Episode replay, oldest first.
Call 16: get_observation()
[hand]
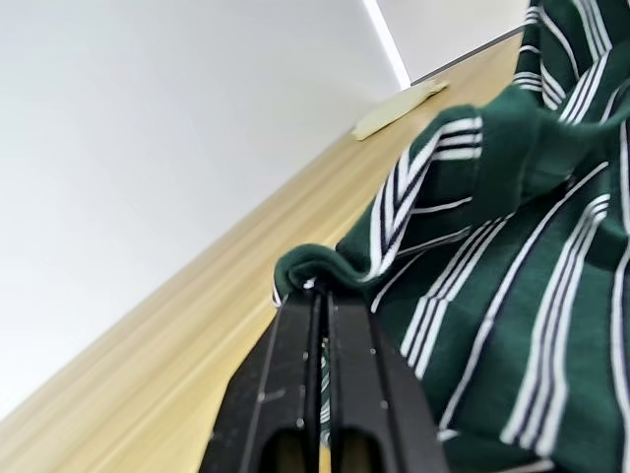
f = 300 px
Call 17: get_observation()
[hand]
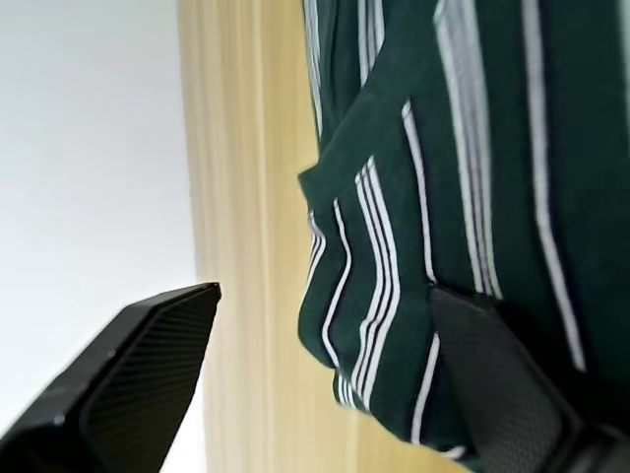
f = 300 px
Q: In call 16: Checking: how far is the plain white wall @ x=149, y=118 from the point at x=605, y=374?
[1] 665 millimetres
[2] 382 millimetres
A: [1]
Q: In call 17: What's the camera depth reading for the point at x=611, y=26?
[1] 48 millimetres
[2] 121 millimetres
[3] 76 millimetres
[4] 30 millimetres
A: [1]
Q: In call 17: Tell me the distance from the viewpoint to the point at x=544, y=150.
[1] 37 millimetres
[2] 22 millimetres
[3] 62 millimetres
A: [3]
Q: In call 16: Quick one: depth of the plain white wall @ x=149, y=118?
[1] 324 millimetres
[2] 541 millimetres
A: [2]
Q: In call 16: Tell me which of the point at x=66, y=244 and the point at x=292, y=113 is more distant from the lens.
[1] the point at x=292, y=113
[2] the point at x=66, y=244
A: [1]
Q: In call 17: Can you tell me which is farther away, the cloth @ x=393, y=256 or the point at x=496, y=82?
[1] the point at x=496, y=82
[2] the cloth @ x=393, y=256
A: [2]
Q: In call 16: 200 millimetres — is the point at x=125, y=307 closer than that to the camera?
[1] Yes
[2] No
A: [2]
